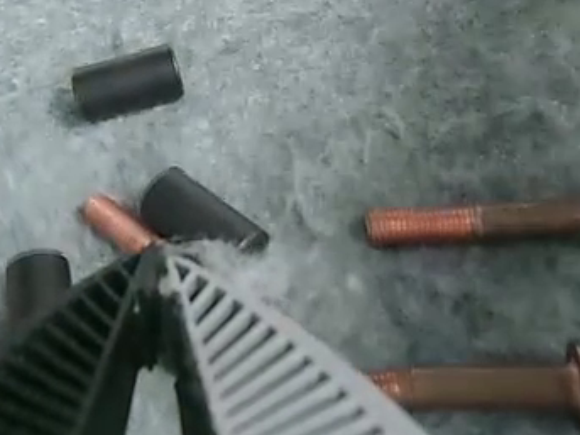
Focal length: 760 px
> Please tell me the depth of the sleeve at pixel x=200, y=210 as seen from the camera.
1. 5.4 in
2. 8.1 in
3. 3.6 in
2.
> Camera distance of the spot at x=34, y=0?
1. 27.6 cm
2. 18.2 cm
1.
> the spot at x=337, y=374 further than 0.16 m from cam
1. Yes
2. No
2.
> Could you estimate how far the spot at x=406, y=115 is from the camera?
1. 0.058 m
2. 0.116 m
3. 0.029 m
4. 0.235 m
4.
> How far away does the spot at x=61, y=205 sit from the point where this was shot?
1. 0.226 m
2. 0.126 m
1.
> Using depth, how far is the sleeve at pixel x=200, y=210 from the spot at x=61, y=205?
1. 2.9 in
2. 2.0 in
2.
